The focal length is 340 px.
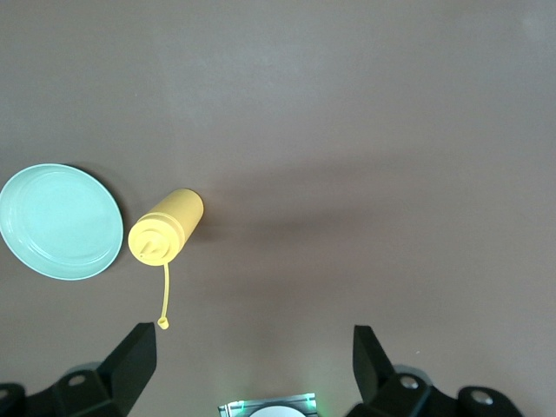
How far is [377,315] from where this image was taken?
63.2 cm

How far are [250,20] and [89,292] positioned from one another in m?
0.536

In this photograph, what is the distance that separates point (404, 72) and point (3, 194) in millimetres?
655

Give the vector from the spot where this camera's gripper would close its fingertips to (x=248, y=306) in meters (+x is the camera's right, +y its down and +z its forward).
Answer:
(-0.047, 0.118, 0.456)

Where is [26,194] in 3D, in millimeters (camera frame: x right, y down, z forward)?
(-412, -26, 541)

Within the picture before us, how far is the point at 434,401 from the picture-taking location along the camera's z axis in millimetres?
100

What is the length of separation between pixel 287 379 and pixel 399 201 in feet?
1.351

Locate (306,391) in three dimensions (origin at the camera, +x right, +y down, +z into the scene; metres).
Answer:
(0.053, 0.368, 0.678)

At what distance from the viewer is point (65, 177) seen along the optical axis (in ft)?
1.756

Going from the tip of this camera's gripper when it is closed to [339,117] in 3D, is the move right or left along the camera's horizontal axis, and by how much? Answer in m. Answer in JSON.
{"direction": "right", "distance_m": 0.104}

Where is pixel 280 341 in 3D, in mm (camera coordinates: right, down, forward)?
(0, 253, 644)

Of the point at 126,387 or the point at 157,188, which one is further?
the point at 157,188

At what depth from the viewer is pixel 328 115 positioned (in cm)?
52.7

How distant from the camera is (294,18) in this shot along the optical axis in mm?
488

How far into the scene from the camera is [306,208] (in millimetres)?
568

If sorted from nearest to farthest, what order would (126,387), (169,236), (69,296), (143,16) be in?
(126,387) < (169,236) < (143,16) < (69,296)

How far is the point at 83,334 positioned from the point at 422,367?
0.663 metres

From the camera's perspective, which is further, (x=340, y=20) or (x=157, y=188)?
(x=157, y=188)

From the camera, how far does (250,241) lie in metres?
0.583

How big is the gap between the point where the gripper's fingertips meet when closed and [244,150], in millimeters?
409

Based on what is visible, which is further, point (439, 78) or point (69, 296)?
point (69, 296)

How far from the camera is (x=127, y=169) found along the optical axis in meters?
0.544

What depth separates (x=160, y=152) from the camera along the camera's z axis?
53.8 centimetres

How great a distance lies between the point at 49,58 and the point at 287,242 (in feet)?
1.520

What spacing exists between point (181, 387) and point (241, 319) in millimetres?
202

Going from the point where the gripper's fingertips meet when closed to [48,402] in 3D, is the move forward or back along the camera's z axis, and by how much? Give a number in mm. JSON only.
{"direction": "back", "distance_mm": 65}

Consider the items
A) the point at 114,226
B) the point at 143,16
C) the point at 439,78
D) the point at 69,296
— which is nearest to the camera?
the point at 143,16
